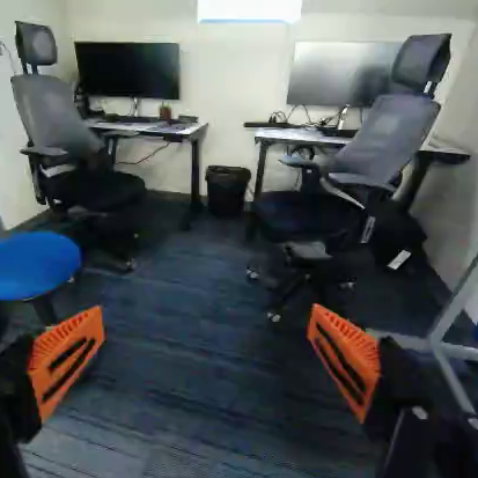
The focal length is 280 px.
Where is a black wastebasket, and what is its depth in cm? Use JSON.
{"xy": [227, 192], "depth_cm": 230.3}
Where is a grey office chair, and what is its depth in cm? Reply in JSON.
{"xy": [56, 118], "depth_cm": 151.5}
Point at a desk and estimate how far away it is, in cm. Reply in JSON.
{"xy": [151, 129], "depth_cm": 197.4}
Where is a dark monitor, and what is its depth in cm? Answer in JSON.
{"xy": [129, 71], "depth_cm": 207.2}
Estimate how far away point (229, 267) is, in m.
1.806
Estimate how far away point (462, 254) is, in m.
1.520
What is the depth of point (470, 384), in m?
1.138
